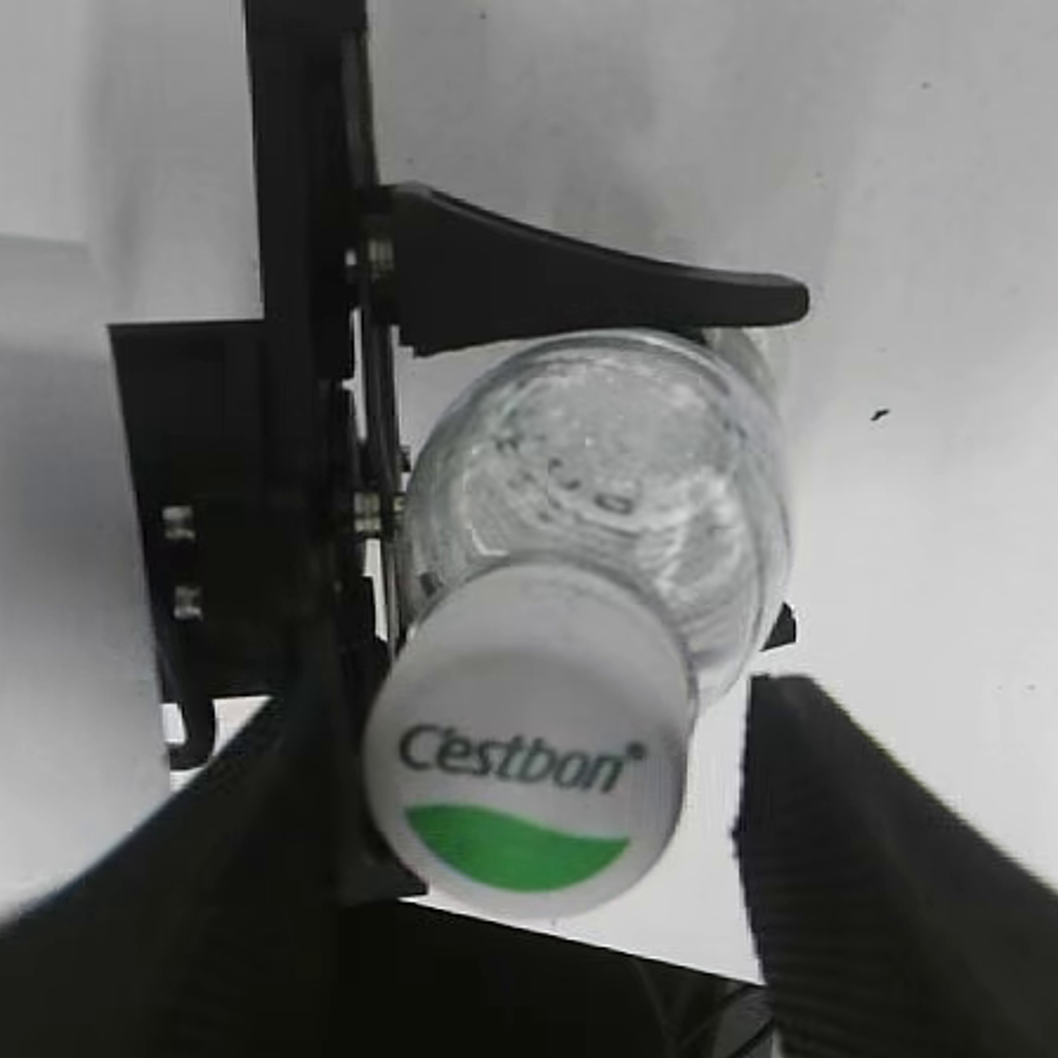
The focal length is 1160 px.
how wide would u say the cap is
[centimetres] approx. 3.0cm
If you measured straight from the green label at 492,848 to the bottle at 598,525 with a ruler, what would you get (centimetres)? approx. 5.9cm
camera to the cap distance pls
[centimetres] approx. 10.8cm
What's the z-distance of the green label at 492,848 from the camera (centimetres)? approx. 11.3cm
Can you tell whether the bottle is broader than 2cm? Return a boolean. true
